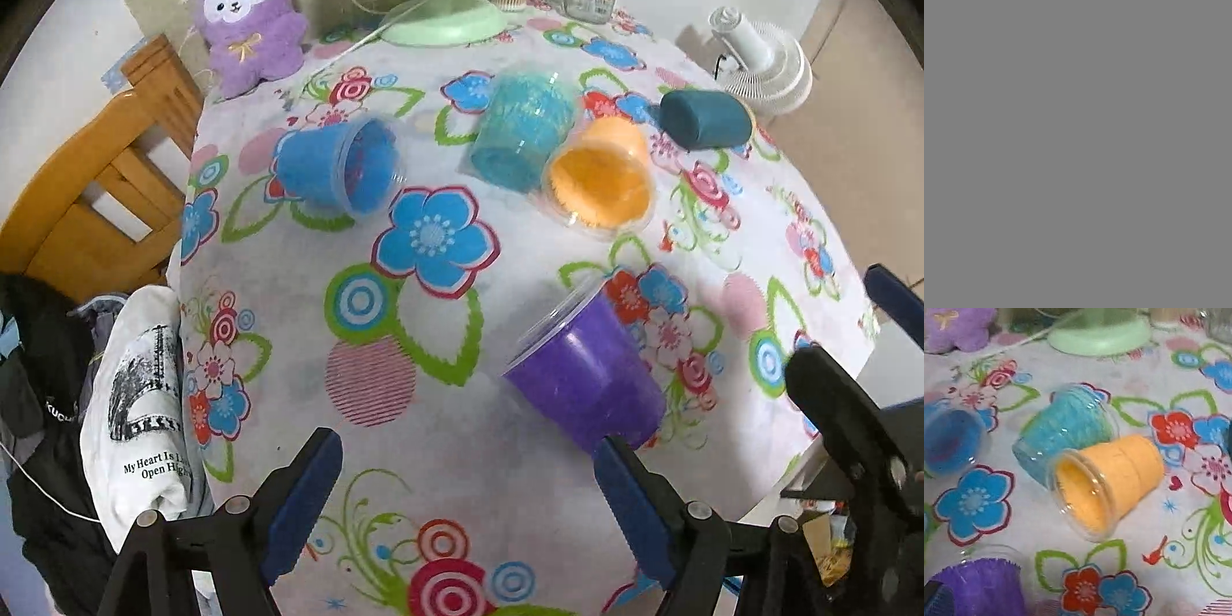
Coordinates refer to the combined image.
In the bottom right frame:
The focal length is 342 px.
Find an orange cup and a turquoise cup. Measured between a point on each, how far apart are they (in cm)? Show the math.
Orange cup: pixel (1105, 478), depth ≈ 24.0 cm
Turquoise cup: pixel (1064, 430), depth ≈ 29.0 cm
Offset in the image plane ≈ 5.4 cm
Depth offset = 29.0 - 24.0 = 5.0 cm
Total distance = √(offset in the image plane² + depth offset²) = √(5.4² + 5.0²) = 7.4 cm
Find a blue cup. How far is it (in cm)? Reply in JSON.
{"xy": [948, 439], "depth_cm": 33.7}
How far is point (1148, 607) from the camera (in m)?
0.243
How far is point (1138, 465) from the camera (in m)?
0.267
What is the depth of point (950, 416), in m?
0.315
